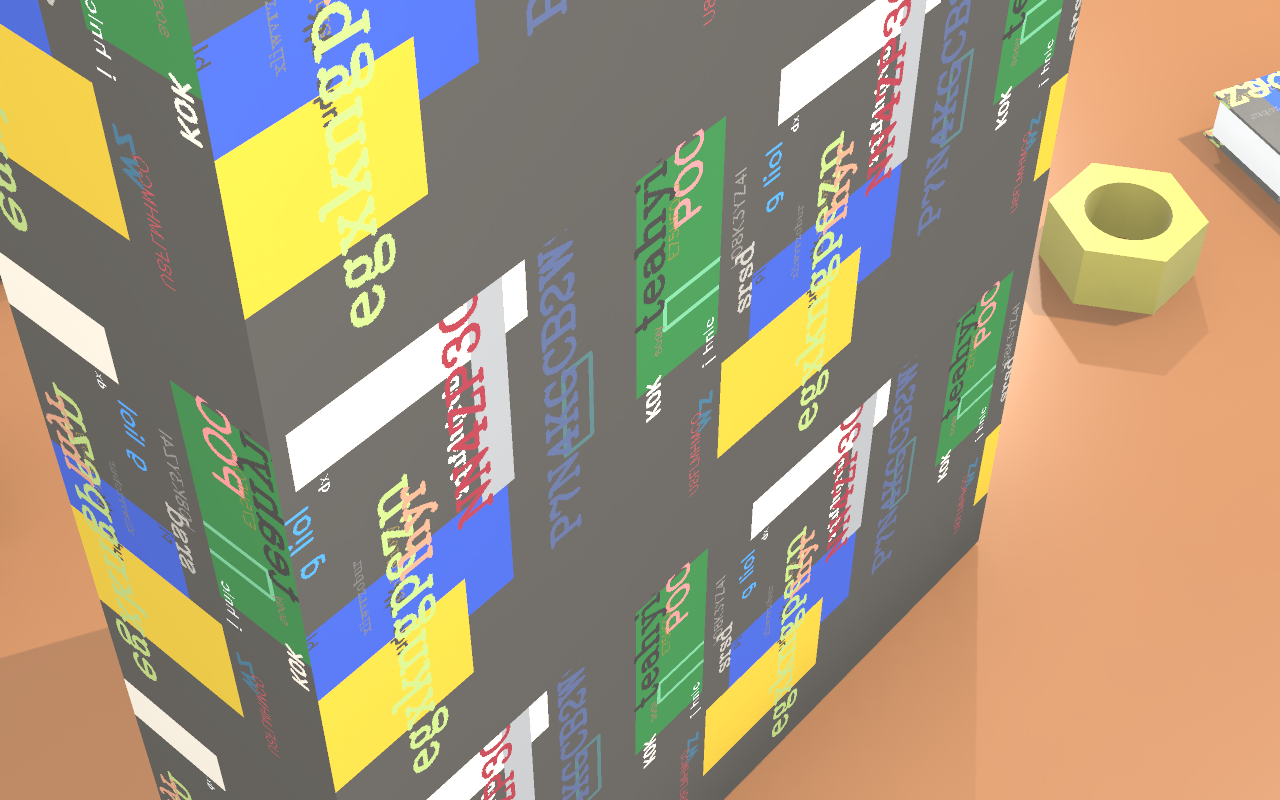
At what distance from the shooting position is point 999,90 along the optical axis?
384mm

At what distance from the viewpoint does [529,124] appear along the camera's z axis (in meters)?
0.269

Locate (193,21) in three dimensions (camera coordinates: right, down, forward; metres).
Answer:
(-0.047, -0.040, 0.212)

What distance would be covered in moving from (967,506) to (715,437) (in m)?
0.147

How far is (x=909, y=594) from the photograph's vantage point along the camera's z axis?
19.27 inches

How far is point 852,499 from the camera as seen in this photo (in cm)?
42.9

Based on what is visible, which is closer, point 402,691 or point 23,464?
point 402,691

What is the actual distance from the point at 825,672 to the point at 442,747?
5.99 inches

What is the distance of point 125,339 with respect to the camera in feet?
0.892

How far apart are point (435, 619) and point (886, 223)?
117mm

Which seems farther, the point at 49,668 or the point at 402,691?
the point at 49,668

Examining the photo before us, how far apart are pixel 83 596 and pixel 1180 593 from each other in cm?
27.1

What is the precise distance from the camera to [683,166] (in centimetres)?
30.6

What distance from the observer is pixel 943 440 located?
45.5cm

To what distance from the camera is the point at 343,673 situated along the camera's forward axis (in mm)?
301

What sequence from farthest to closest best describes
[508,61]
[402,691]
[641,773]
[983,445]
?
[983,445] → [641,773] → [402,691] → [508,61]

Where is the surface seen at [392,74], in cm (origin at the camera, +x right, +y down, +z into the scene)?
(-3.0, -3.9, 24.2)

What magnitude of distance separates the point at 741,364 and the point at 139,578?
10.8cm

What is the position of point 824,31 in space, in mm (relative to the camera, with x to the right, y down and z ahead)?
(29, -58, 319)

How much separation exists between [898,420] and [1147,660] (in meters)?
0.107

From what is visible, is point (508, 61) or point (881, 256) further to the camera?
point (881, 256)

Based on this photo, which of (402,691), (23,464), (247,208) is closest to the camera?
(247,208)

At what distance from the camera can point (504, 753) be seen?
35.8 centimetres
